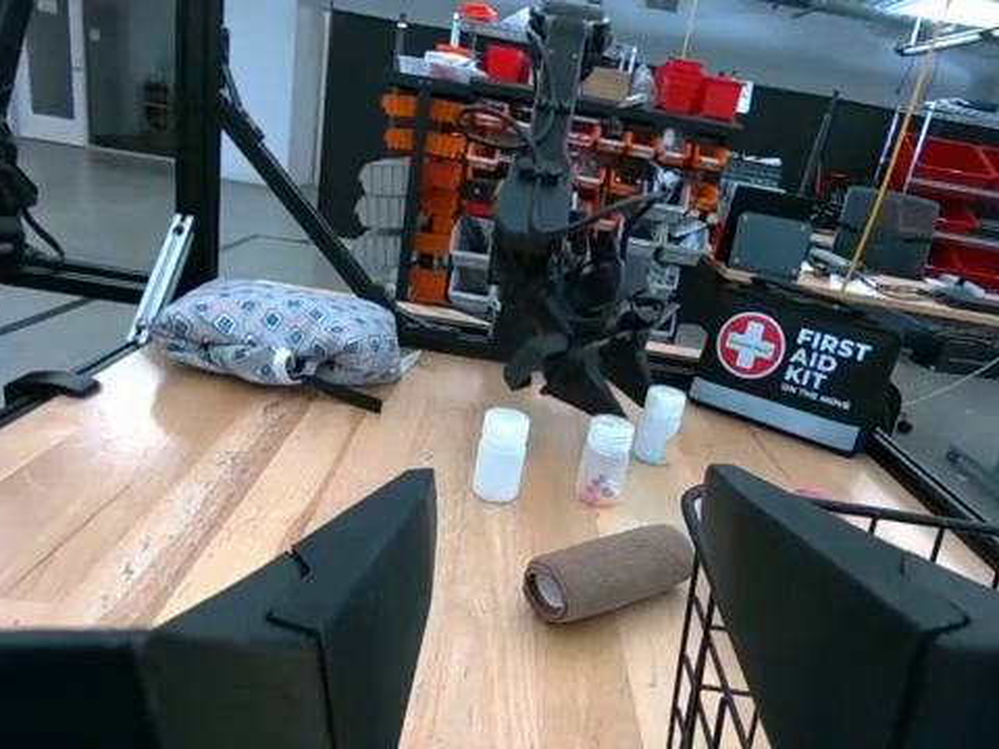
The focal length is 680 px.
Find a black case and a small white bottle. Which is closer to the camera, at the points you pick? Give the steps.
Black case: pixel (802, 377), depth ≈ 65.3 cm
Small white bottle: pixel (502, 454), depth ≈ 46.3 cm
Depths: 46.3 < 65.3
Answer: small white bottle
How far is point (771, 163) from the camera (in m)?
4.408
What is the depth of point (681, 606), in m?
0.396
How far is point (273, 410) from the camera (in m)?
0.556
